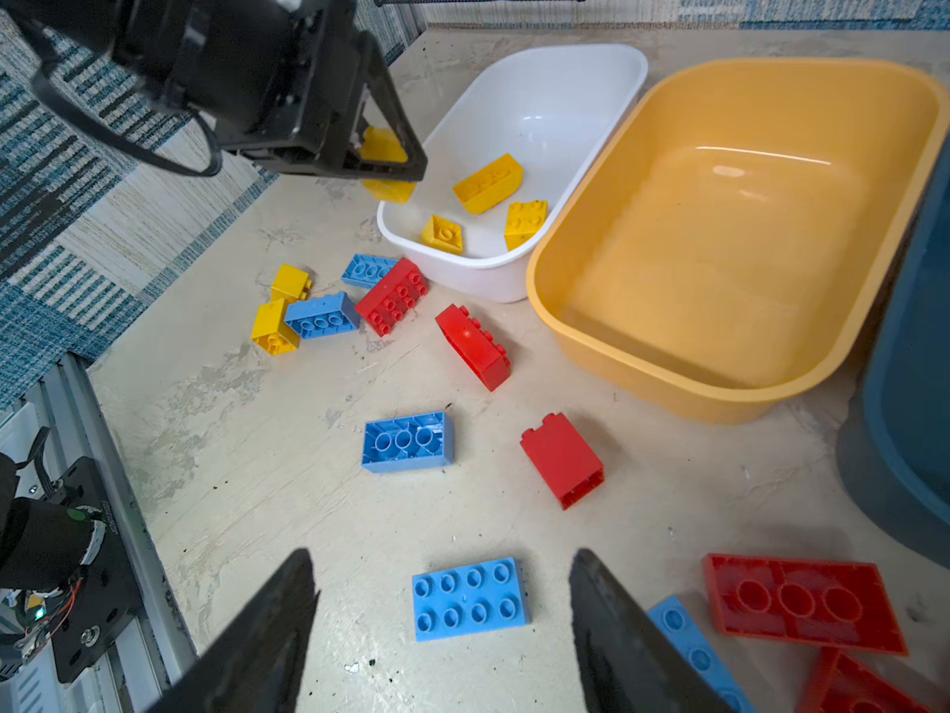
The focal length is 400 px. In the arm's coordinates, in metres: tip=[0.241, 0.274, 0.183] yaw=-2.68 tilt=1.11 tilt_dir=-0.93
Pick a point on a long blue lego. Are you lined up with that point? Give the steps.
Long blue lego: at (466, 600)
Going straight down, the gripper lands at: (545, 625)
Gap right in the image ≈ -0.041 m
Gap up in the image ≈ 0.012 m
Image right, in the arm's axes = (cos(yaw), sin(yaw)) = (cos(-2.68), sin(-2.68)) = (-0.895, -0.445)
Image up, in the arm's axes = (-sin(yaw), cos(yaw)) = (0.445, -0.895)
Move = gap right × image right + gap up × image up = -0.041 × (-0.895, -0.445) + 0.012 × (0.445, -0.895) = (0.042, 0.008) m
Goal = tip + move = (0.241, 0.274) + (0.042, 0.008) = (0.283, 0.282) m
Distance to move = √(0.042² + 0.008²) = 0.043 m
Lined up (within 0.02 m)? 0.043 ≥ 0.02, so no
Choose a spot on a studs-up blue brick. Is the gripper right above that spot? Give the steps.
Studs-up blue brick: at (668, 615)
Going straight down, the gripper lands at: (545, 625)
Gap right in the image ≈ 0.063 m
Gap up in the image ≈ 0.002 m
Image right, in the arm's axes = (cos(yaw), sin(yaw)) = (cos(-2.68), sin(-2.68)) = (-0.895, -0.445)
Image up, in the arm's axes = (-sin(yaw), cos(yaw)) = (0.445, -0.895)
Move = gap right × image right + gap up × image up = 0.063 × (-0.895, -0.445) + 0.002 × (0.445, -0.895) = (-0.055, -0.030) m
Goal = tip + move = (0.241, 0.274) + (-0.055, -0.030) = (0.186, 0.244) m
Distance to move = √((-0.055)² + (-0.030)²) = 0.063 m
Lined up (within 0.02 m)? 0.063 ≥ 0.02, so no
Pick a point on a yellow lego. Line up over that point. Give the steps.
Yellow lego: at (490, 186)
Going straight down, the gripper lands at: (545, 625)
Gap right in the image ≈ 0.000 m
Gap up in the image ≈ 0.332 m
Image right, in the arm's axes = (cos(yaw), sin(yaw)) = (cos(-2.68), sin(-2.68)) = (-0.895, -0.445)
Image up, in the arm's axes = (-sin(yaw), cos(yaw)) = (0.445, -0.895)
Move = gap right × image right + gap up × image up = 0.000 × (-0.895, -0.445) + 0.332 × (0.445, -0.895) = (0.148, -0.297) m
Goal = tip + move = (0.241, 0.274) + (0.148, -0.297) = (0.389, -0.023) m
Distance to move = √(0.148² + (-0.297)²) = 0.332 m
Already lined up (within 0.02 m)? 0.332 ≥ 0.02, so no
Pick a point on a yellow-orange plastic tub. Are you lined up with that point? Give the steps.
Yellow-orange plastic tub: at (715, 254)
Going straight down, the gripper lands at: (545, 625)
Gap right in the image ≈ 0.155 m
Gap up in the image ≈ 0.213 m
Image right, in the arm's axes = (cos(yaw), sin(yaw)) = (cos(-2.68), sin(-2.68)) = (-0.895, -0.445)
Image up, in the arm's axes = (-sin(yaw), cos(yaw)) = (0.445, -0.895)
Move = gap right × image right + gap up × image up = 0.155 × (-0.895, -0.445) + 0.213 × (0.445, -0.895) = (-0.044, -0.260) m
Goal = tip + move = (0.241, 0.274) + (-0.044, -0.260) = (0.197, 0.014) m
Distance to move = √((-0.044)² + (-0.260)²) = 0.264 m
Lined up (within 0.02 m)? 0.264 ≥ 0.02, so no
